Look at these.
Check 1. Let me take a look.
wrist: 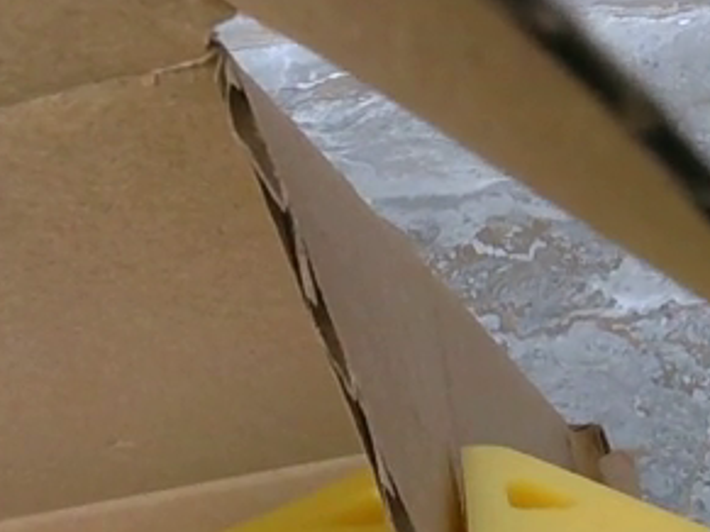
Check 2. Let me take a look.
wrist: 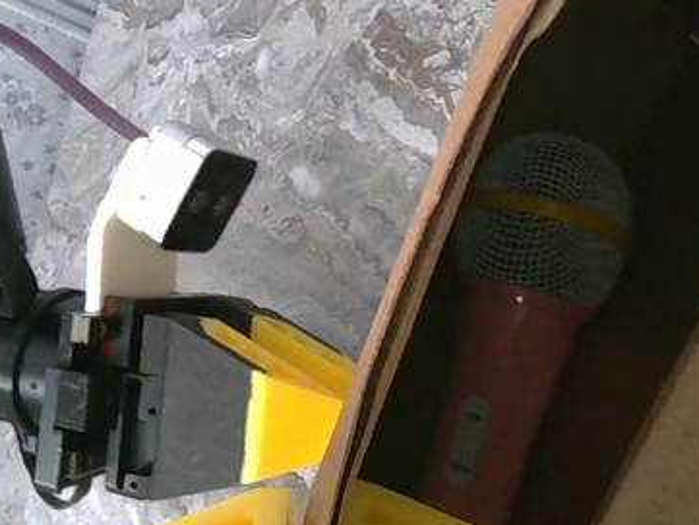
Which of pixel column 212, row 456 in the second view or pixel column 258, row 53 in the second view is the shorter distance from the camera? Pixel column 212, row 456 in the second view is the nearer one.
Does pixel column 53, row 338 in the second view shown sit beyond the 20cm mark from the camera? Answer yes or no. Yes.
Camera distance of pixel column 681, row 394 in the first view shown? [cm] 25.1cm from the camera.
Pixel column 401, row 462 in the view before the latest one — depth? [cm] That's 7.6cm.
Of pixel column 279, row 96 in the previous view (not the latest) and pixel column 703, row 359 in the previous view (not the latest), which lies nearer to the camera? Pixel column 703, row 359 in the previous view (not the latest), I think.
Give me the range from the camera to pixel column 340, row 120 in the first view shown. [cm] Roughly 36.7cm.
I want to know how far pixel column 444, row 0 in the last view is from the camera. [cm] 35.0cm.
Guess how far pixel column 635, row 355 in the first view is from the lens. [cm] Its depth is about 26.3cm.
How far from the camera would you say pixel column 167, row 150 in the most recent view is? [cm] 25.8cm or so.
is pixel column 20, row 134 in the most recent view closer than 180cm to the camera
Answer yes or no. Yes.
